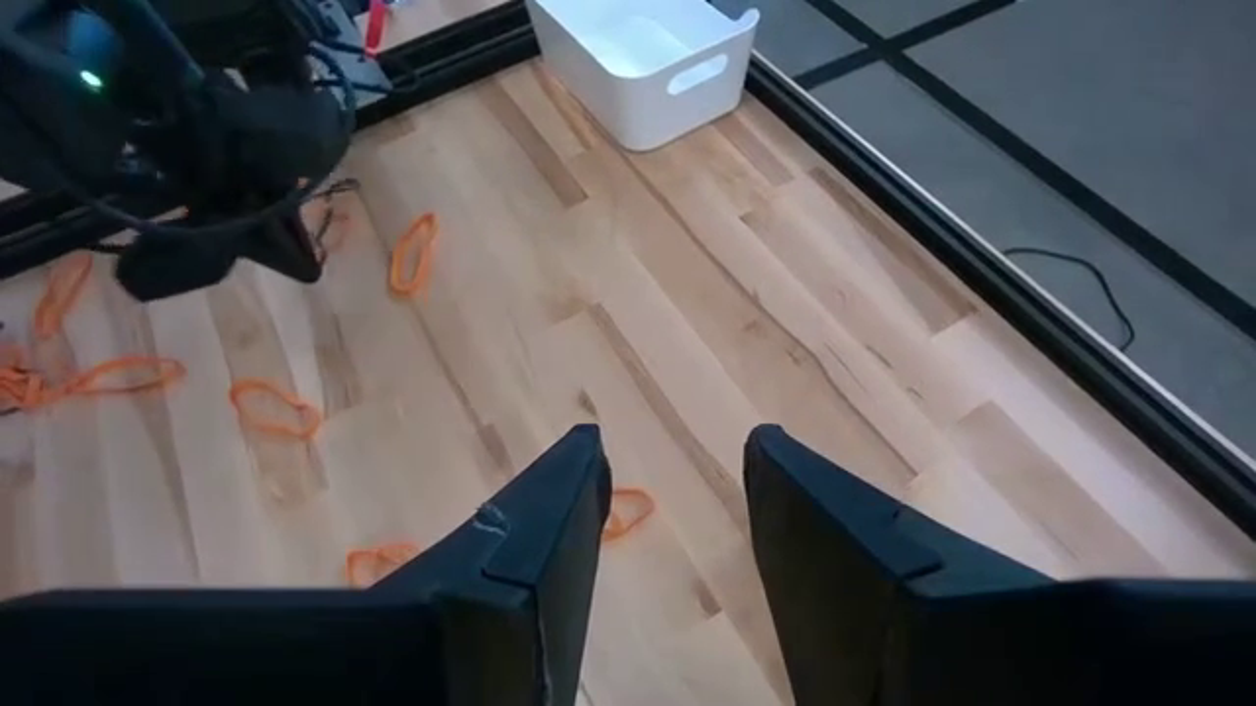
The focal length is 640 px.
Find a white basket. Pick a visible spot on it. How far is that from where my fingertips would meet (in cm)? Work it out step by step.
Where the fingertips would meet: pixel (687, 460), depth ~ 10.9 cm
White basket: pixel (625, 36), depth ~ 62.4 cm
Forward = object depth - fingertip depth = 62.4 - 10.9 = 51.5 cm
Right of the fingertips ~ -1.1 cm
Down from the fingertips ~ -32.8 cm
Distance = sqrt(forward**2 + right**2 + down**2) = sqrt(51.5**2 + (-1.1)**2 + (-32.8)**2) = 61.1 cm
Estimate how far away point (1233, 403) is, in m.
1.296
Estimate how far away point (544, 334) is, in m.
0.462
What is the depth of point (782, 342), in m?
0.444
